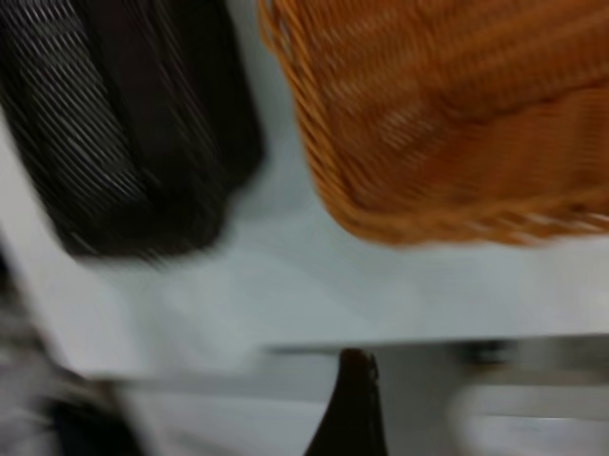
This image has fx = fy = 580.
- Estimate how far from the lens pixel (574,62) is.
- 0.272 meters.
- whether pixel (494,274) is farther from the viewer than pixel (515,49)
- Yep.
- Are the camera and pixel (231,50) separated by more than 0.2 meters?
- Yep.
